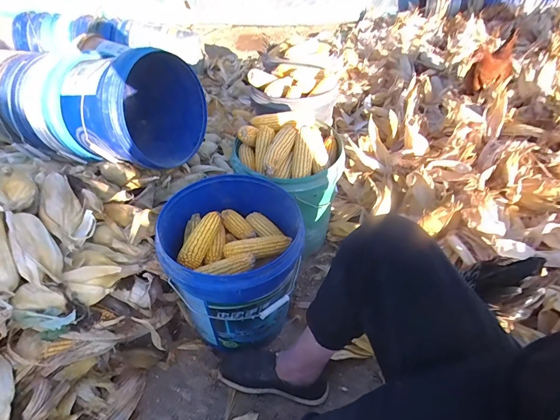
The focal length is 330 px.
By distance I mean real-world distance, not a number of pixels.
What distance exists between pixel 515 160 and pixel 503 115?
0.295 m

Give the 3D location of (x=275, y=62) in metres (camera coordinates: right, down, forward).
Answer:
(-0.021, -0.648, 1.470)

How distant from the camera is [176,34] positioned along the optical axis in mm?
2172

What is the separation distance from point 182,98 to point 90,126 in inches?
11.48

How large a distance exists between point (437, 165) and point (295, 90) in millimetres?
571

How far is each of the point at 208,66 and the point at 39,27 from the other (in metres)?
1.039

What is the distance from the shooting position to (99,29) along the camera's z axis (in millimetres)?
2144

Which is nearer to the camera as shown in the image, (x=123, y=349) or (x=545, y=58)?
(x=123, y=349)

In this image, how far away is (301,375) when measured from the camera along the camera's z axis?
0.774 meters

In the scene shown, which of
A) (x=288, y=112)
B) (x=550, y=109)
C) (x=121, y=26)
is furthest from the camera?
(x=121, y=26)

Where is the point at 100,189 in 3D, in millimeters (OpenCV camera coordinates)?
(-454, -52, 847)

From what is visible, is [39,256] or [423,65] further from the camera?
[423,65]

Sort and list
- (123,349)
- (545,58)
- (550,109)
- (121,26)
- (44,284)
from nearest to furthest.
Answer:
(44,284) → (123,349) → (550,109) → (545,58) → (121,26)

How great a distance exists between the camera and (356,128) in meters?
1.608

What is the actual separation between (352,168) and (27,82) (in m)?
1.063

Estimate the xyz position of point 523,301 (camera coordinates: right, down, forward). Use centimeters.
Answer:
(41.9, 15.7, 57.5)

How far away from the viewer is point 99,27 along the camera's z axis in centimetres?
214.1

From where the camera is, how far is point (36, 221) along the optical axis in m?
0.654

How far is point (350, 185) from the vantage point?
1184mm

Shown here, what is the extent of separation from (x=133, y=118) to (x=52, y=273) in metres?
0.778

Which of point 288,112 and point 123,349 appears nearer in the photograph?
point 123,349

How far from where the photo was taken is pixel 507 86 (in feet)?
4.538

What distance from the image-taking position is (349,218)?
44.16 inches
